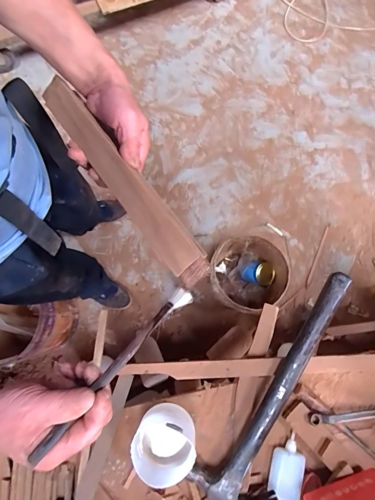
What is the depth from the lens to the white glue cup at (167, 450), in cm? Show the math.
Edge pixels: (163, 402), (163, 489)
Physical size across the view ~ 13.5 cm
Size in the image = 489 - 402 = 87 px
Focal length ~ 320 px
Depth = focal length * physical size / size in the image = 320 * 13.5 / 87 = 49.7 cm
